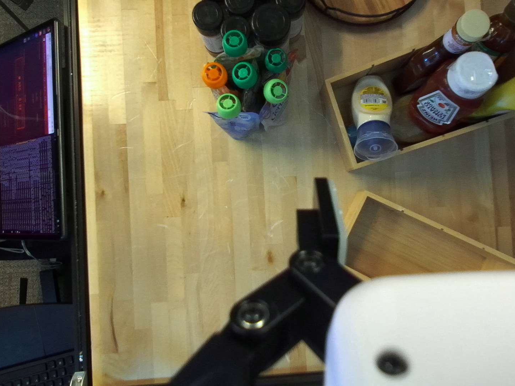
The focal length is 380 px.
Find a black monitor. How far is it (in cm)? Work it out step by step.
Position in the image: (25, 135)
Endpoints: (25, 34), (29, 238)
Apparent size = sqrt((29 - 25)^2 + (238 - 34)^2) = 204 px
Physical size: about 35.3 cm
Distance = focal length * physical size / apparent size = 380 * 35.3 / 204 = 65.8 cm
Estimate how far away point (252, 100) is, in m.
0.502
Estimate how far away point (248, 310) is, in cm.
9.4
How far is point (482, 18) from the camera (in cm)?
43.8
